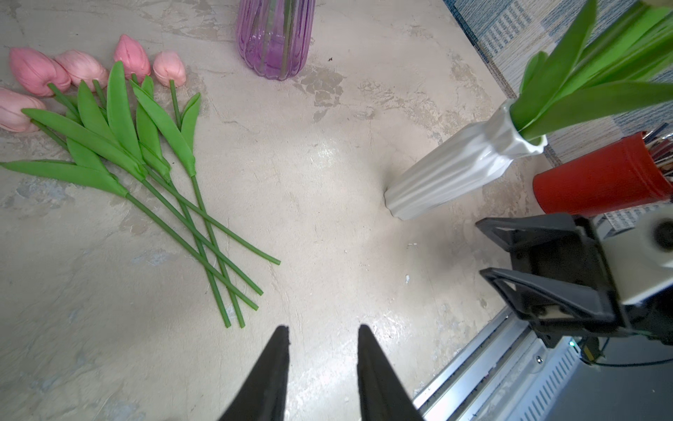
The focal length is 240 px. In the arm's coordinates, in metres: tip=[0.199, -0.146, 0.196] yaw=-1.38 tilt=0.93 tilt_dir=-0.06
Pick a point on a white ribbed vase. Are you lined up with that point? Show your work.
White ribbed vase: at (454, 171)
Going straight down, the gripper lands at: (271, 323)
Offset right in the picture: about 0.162 m
Offset up in the picture: about 0.137 m
Picture right, in the arm's axes = (cos(yaw), sin(yaw)) = (cos(-1.38), sin(-1.38)) = (0.190, -0.982)
Picture up, in the arm's axes = (-sin(yaw), cos(yaw)) = (0.982, 0.190)
Move = offset right * picture right + offset up * picture up = 0.162 * (0.190, -0.982) + 0.137 * (0.982, 0.190) = (0.165, -0.133) m
Target = tip + move = (0.199, -0.146) + (0.165, -0.133) = (0.364, -0.279) m
Distance to move = sqrt(0.165^2 + (-0.133)^2) = 0.212 m
Lined up (within 0.02 m)? 0.212 >= 0.02, so no
